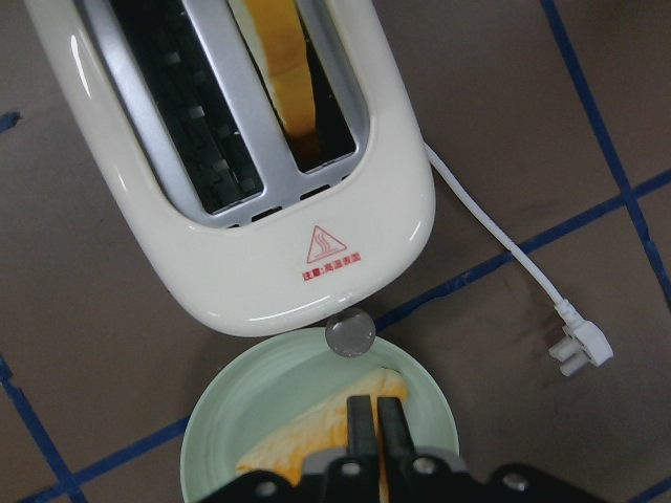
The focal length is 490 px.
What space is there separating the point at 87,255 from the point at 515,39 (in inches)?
13.75

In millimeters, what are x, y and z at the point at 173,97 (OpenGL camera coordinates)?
(-73, 68, -217)

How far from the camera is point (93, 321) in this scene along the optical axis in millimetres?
347

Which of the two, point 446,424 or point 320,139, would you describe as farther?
point 446,424

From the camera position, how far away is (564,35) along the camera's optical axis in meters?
0.368

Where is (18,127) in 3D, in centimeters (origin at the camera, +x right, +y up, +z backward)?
(-22.0, 8.6, -33.4)

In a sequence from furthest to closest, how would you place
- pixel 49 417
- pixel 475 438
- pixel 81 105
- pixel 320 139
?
pixel 475 438 > pixel 49 417 > pixel 320 139 > pixel 81 105

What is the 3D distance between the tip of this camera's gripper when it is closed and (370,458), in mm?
42

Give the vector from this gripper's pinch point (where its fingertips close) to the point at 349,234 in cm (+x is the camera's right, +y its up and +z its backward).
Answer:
(-0.7, 6.5, -4.1)

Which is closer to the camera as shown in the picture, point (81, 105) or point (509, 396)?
point (81, 105)

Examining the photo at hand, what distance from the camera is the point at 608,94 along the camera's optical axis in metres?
0.374

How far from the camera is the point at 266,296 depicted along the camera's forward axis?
7.90 inches

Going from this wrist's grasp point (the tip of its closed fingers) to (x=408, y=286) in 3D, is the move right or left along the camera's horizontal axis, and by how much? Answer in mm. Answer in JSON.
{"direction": "right", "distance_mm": 42}

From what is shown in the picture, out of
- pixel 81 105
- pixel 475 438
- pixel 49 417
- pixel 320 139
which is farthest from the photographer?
pixel 475 438

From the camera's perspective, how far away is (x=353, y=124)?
0.662 feet

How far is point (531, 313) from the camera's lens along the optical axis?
37.9cm

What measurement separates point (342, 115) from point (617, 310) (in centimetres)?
30.3

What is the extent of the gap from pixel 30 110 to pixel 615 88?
42.8cm

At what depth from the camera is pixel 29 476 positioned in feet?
1.147

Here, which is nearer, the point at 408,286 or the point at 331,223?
the point at 331,223

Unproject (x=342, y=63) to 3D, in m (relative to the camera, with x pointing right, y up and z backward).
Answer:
(0.002, 0.077, -0.199)

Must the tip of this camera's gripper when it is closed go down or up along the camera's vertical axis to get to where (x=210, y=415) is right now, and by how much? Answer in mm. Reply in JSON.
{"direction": "down", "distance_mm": 59}

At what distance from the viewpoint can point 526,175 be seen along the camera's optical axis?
0.372 meters

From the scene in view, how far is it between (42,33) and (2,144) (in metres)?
0.192

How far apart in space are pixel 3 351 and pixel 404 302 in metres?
0.289

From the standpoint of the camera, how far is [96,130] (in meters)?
0.189

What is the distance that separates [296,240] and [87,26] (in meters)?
0.115
